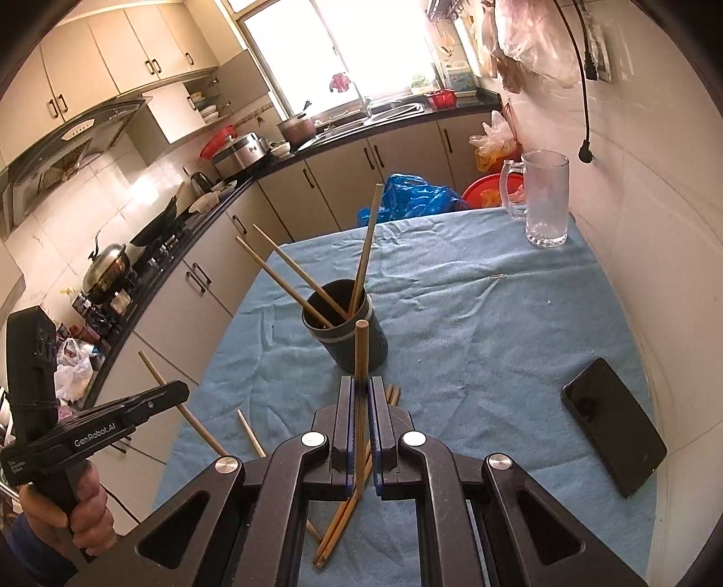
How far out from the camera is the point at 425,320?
38.2cm

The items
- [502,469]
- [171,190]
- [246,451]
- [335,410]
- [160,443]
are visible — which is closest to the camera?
[502,469]

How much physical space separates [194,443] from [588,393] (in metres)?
0.56

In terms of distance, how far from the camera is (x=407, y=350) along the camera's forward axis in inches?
14.19

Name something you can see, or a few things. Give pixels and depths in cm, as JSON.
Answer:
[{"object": "cloth", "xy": [392, 538], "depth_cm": 20.9}]

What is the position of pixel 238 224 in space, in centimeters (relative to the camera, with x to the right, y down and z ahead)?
(-63.9, -47.6, 135.5)

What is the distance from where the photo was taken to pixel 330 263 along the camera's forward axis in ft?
1.85

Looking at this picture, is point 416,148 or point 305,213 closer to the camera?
point 416,148

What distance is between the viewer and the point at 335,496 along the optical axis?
6.8cm

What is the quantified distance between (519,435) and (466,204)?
0.67 metres

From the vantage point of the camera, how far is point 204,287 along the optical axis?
1130mm

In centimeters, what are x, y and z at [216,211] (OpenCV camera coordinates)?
(-70.9, -50.9, 121.2)

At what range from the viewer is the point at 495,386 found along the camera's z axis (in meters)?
0.28

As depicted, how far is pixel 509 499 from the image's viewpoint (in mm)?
49

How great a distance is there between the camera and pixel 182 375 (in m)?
0.97

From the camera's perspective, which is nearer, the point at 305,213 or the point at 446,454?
the point at 446,454

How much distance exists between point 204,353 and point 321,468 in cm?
123.7

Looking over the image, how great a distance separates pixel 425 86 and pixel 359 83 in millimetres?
450
